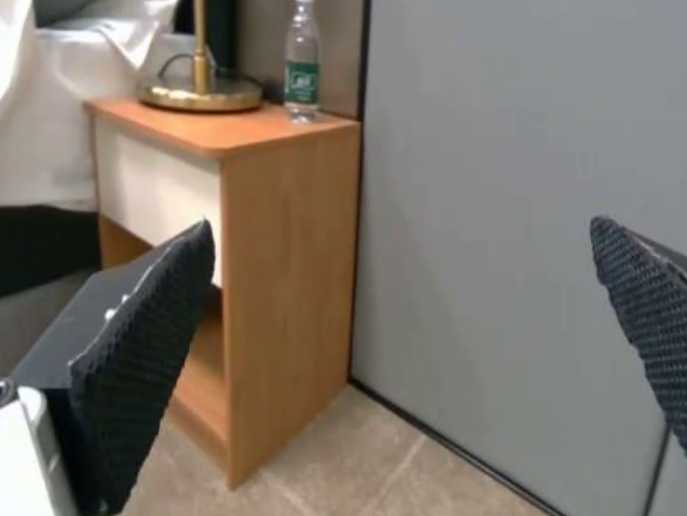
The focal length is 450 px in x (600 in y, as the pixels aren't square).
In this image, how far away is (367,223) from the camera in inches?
33.76

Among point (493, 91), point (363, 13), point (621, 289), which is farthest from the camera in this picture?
point (363, 13)

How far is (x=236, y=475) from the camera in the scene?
0.745 meters

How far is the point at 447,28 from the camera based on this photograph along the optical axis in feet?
2.248

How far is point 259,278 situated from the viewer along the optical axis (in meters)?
0.689

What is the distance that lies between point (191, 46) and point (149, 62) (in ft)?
0.364

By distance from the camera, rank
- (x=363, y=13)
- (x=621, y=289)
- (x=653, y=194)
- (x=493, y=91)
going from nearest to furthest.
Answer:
1. (x=621, y=289)
2. (x=653, y=194)
3. (x=493, y=91)
4. (x=363, y=13)

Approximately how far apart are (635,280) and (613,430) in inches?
26.25

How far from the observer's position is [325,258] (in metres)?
0.811

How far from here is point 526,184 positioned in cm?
65.4

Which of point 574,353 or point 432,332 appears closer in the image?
point 574,353

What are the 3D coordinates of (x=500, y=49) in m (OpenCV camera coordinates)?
(0.230, -0.229, 0.640)

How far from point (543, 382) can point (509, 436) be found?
0.339 feet

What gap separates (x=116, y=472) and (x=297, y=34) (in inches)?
28.65

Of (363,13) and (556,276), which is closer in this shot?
(556,276)

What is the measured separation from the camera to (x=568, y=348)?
0.663m

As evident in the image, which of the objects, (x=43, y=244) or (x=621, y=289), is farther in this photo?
(x=43, y=244)

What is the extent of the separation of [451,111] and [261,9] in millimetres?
472

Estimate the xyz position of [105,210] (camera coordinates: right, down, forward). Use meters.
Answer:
(-0.428, -0.065, 0.838)

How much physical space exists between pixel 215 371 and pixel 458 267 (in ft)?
1.556

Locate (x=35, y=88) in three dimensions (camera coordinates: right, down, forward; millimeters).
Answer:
(-489, -204, 735)

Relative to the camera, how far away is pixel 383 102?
2.577ft

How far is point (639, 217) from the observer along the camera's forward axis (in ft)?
1.871
